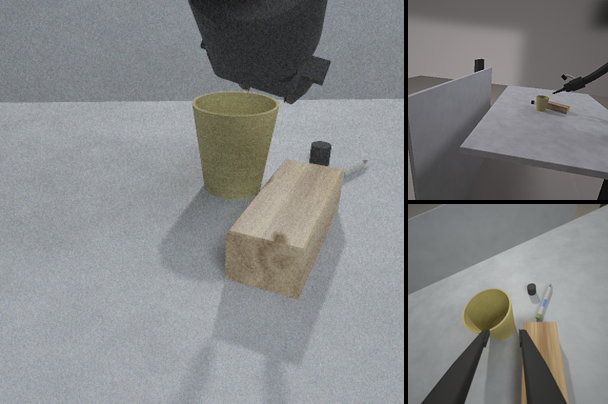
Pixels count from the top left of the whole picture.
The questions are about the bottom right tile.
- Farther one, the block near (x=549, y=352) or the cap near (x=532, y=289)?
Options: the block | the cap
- the cap
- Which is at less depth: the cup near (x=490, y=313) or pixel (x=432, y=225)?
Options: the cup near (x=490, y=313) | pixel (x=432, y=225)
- the cup near (x=490, y=313)
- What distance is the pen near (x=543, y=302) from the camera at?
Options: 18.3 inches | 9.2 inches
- 9.2 inches
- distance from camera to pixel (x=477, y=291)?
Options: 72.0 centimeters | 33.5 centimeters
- 33.5 centimeters
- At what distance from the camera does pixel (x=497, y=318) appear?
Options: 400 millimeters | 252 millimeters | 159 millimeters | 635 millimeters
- 252 millimeters
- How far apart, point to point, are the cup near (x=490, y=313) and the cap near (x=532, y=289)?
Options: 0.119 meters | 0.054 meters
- 0.119 meters
